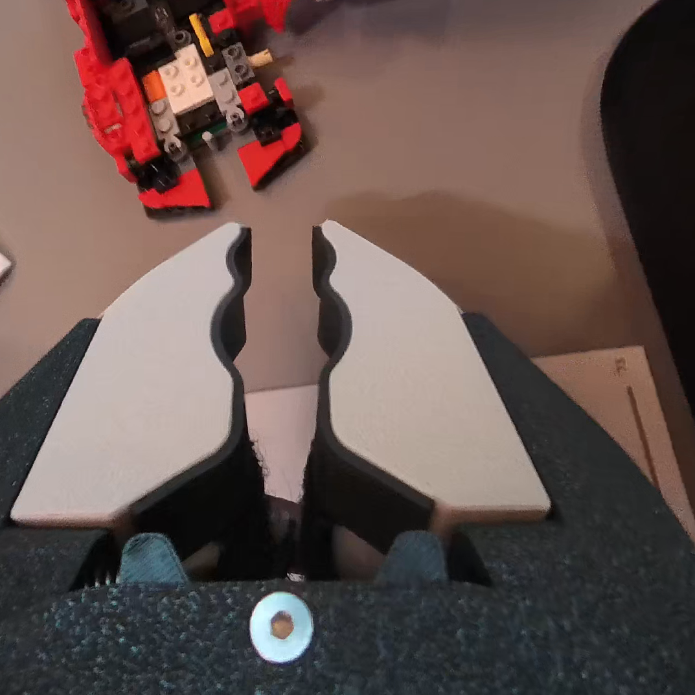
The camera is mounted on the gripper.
- farther object (the point at 425,61 | the point at 685,690): point at 425,61
- the partly built red lego car at 155,19 behind the point at 205,418 (depth) (cm): 9.5
- viewer distance to the point at 578,495 (cm): 7.3
